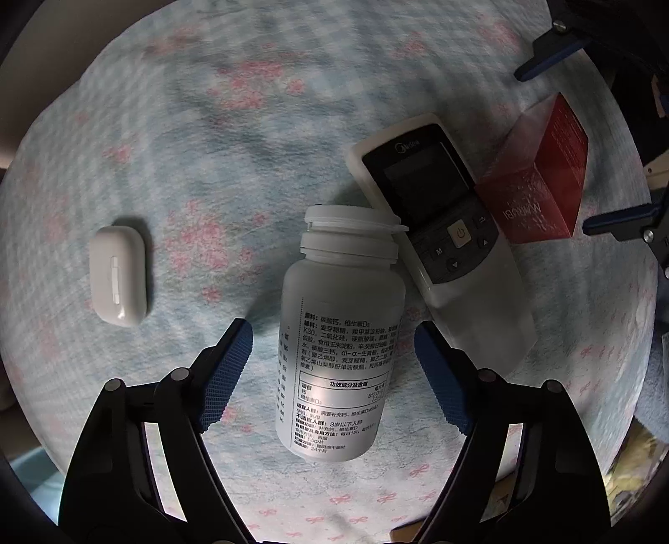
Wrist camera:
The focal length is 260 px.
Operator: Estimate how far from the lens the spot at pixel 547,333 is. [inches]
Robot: 5 in
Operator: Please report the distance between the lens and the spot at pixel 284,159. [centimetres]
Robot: 12 cm
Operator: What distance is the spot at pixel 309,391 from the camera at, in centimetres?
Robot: 9 cm
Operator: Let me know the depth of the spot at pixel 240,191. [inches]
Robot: 5 in
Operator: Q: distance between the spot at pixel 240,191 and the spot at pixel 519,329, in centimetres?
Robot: 18 cm
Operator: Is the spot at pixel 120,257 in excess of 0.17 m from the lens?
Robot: no
